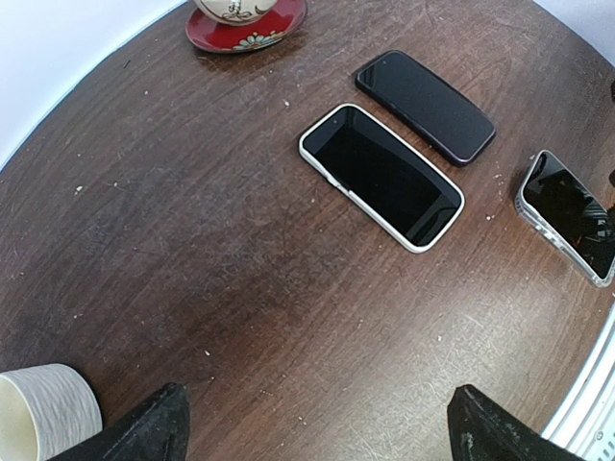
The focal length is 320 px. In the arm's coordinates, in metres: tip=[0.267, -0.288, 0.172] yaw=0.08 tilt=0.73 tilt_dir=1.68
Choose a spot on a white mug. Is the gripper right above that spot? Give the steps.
White mug: at (61, 418)
Going straight down, the gripper lands at: (323, 366)
Gap right in the image ≈ -0.214 m
Gap up in the image ≈ -0.064 m
Image right, in the arm's axes = (cos(yaw), sin(yaw)) = (cos(0.08), sin(0.08)) = (0.997, 0.080)
Image up, in the arm's axes = (-sin(yaw), cos(yaw)) = (-0.080, 0.997)
Move = gap right × image right + gap up × image up = -0.214 × (0.997, 0.080) + (-0.064) × (-0.080, 0.997) = (-0.208, -0.081) m
Target = tip + move = (0.267, -0.288) + (-0.208, -0.081) = (0.059, -0.369) m
Length of the move = √((-0.208)² + (-0.081)²) = 0.223 m
Lined up (within 0.02 m)? 0.223 ≥ 0.02, so no
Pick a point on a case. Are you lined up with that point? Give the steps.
Case: at (526, 210)
Going straight down, the gripper lands at: (323, 366)
Gap right in the image ≈ 0.201 m
Gap up in the image ≈ 0.135 m
Image right, in the arm's axes = (cos(yaw), sin(yaw)) = (cos(0.08), sin(0.08)) = (0.997, 0.080)
Image up, in the arm's axes = (-sin(yaw), cos(yaw)) = (-0.080, 0.997)
Move = gap right × image right + gap up × image up = 0.201 × (0.997, 0.080) + 0.135 × (-0.080, 0.997) = (0.190, 0.151) m
Target = tip + move = (0.267, -0.288) + (0.190, 0.151) = (0.457, -0.137) m
Length of the move = √(0.190² + 0.151²) = 0.243 m
Lined up (within 0.02 m)? 0.243 ≥ 0.02, so no
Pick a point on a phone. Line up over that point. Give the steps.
Phone: at (361, 157)
Going straight down, the gripper lands at: (323, 366)
Gap right in the image ≈ 0.033 m
Gap up in the image ≈ 0.179 m
Image right, in the arm's axes = (cos(yaw), sin(yaw)) = (cos(0.08), sin(0.08)) = (0.997, 0.080)
Image up, in the arm's axes = (-sin(yaw), cos(yaw)) = (-0.080, 0.997)
Move = gap right × image right + gap up × image up = 0.033 × (0.997, 0.080) + 0.179 × (-0.080, 0.997) = (0.019, 0.181) m
Target = tip + move = (0.267, -0.288) + (0.019, 0.181) = (0.286, -0.107) m
Length of the move = √(0.019² + 0.181²) = 0.182 m
Lined up before the move (within 0.02 m)? 0.182 ≥ 0.02, so no
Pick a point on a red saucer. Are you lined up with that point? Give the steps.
Red saucer: at (209, 36)
Going straight down, the gripper lands at: (323, 366)
Gap right in the image ≈ -0.141 m
Gap up in the image ≈ 0.364 m
Image right, in the arm's axes = (cos(yaw), sin(yaw)) = (cos(0.08), sin(0.08)) = (0.997, 0.080)
Image up, in the arm's axes = (-sin(yaw), cos(yaw)) = (-0.080, 0.997)
Move = gap right × image right + gap up × image up = -0.141 × (0.997, 0.080) + 0.364 × (-0.080, 0.997) = (-0.170, 0.352) m
Target = tip + move = (0.267, -0.288) + (-0.170, 0.352) = (0.097, 0.064) m
Length of the move = √((-0.170)² + 0.352²) = 0.391 m
Lined up (within 0.02 m)? 0.391 ≥ 0.02, so no
